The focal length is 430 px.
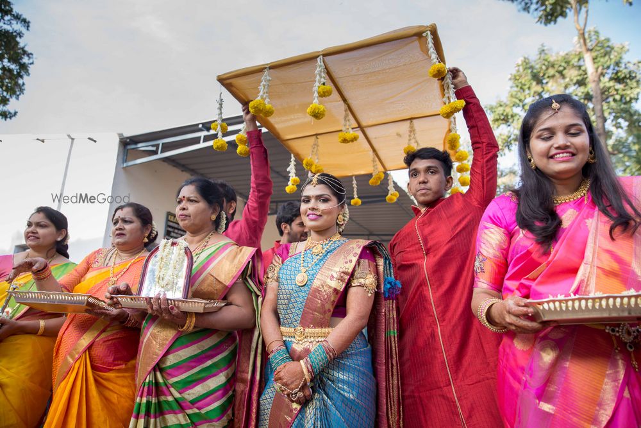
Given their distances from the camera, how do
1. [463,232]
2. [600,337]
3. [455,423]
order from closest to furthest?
[600,337] < [455,423] < [463,232]

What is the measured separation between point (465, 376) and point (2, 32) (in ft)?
31.4

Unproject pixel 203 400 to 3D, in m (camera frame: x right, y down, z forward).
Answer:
(-0.68, 1.08, 2.47)

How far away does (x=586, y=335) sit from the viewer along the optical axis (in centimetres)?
156

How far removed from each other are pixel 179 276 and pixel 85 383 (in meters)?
1.00

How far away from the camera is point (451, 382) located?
93.0 inches

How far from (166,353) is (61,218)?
199 centimetres

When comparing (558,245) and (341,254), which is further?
(341,254)

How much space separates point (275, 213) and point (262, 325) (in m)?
9.86

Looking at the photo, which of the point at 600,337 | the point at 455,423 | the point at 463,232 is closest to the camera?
the point at 600,337

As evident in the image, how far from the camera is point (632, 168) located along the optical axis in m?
13.4

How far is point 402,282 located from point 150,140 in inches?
277

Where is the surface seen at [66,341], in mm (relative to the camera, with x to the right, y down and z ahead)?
(-1697, 850, 2850)

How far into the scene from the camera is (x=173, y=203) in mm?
9609

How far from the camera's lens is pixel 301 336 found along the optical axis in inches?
91.4

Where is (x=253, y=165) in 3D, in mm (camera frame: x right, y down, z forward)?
(-559, -401, 3551)

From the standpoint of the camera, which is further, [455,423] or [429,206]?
[429,206]

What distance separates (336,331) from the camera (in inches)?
87.1

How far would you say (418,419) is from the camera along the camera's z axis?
2420 millimetres

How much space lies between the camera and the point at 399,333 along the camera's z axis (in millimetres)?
2699

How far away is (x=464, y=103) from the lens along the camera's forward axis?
2682 millimetres

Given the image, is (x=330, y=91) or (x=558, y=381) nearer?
(x=558, y=381)

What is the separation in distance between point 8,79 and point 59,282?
279 inches
